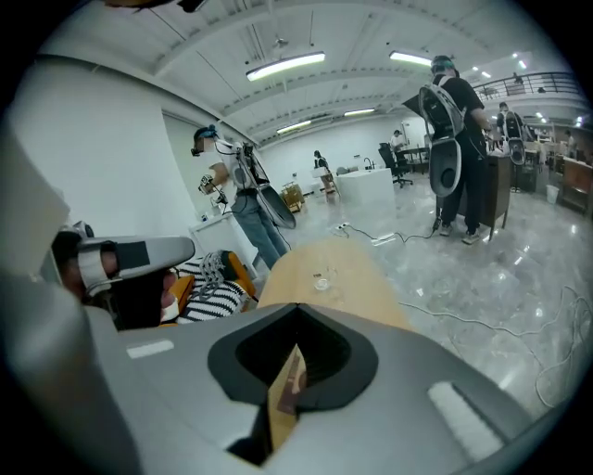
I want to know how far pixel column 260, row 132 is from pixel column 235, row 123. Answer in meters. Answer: around 0.985m
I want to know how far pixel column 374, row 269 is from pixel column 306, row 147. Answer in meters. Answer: around 5.030m
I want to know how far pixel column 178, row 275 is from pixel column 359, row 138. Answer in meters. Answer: around 5.824m
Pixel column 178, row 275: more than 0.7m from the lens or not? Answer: yep
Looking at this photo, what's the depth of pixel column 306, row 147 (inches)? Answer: around 171.1in
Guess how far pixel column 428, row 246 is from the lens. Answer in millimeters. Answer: around 1023mm
